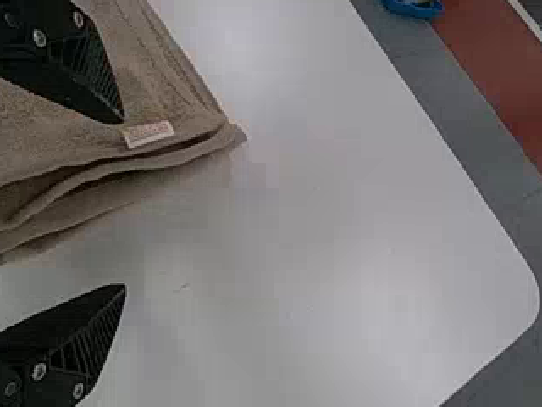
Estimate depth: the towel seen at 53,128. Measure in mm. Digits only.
216

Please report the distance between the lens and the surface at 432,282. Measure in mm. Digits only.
280

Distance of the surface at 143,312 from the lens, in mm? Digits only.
207

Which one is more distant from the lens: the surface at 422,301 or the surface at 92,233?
surface at 422,301

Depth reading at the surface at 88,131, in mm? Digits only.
222

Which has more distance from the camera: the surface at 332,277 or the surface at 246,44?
surface at 246,44

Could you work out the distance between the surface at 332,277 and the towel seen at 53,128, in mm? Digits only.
201

